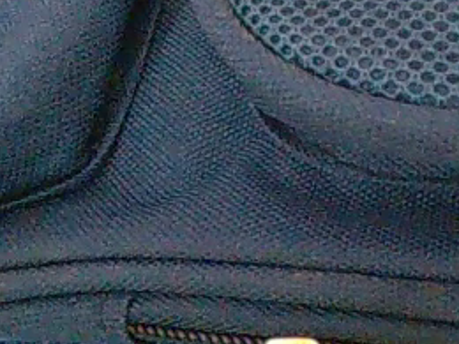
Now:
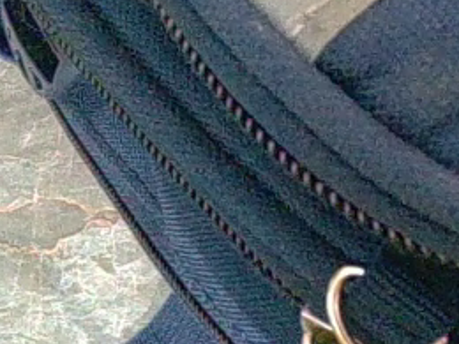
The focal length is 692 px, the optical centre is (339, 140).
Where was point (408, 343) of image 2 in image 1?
moved
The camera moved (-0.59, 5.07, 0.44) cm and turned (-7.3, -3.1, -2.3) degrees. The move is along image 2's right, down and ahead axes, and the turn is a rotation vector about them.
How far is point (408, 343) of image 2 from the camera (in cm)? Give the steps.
Same point in image 1: it moved, so can't triangulate
Depth by eye ≈ 7.5 cm
